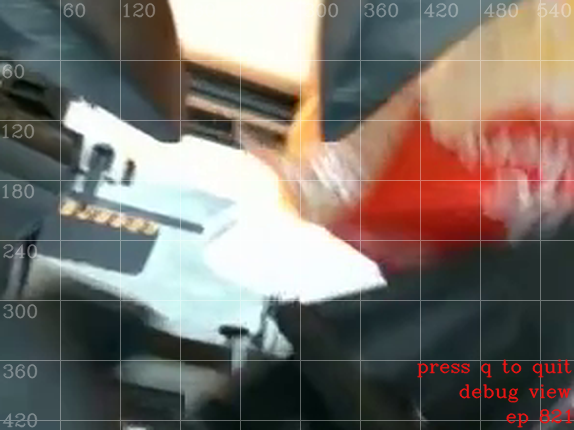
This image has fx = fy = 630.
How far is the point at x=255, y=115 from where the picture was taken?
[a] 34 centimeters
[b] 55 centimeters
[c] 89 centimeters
[b]
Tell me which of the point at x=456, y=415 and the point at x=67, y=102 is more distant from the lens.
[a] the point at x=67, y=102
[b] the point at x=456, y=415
[a]
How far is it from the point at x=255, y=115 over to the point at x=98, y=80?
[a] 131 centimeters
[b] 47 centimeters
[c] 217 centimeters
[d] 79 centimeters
[b]
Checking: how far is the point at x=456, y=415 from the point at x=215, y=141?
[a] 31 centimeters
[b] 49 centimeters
[b]
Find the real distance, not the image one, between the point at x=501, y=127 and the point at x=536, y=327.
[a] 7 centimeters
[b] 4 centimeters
[b]
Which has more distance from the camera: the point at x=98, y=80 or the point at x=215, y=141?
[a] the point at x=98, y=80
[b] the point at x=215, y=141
[b]
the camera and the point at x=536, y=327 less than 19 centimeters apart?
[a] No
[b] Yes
[b]
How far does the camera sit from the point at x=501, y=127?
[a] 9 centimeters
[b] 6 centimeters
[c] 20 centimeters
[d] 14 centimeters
[d]
